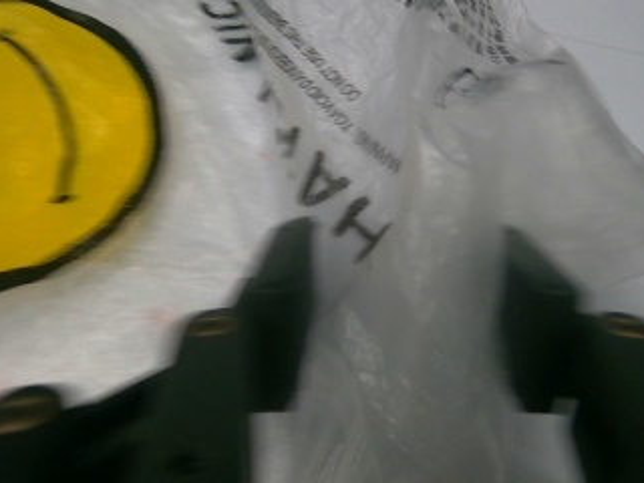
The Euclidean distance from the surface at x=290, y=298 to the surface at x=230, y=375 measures 20 mm.
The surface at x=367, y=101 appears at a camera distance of 124 mm.
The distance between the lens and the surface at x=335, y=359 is 99 mm.
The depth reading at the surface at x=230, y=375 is 62 mm.
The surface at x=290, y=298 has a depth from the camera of 79 mm.
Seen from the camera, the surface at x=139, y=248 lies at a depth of 120 mm.
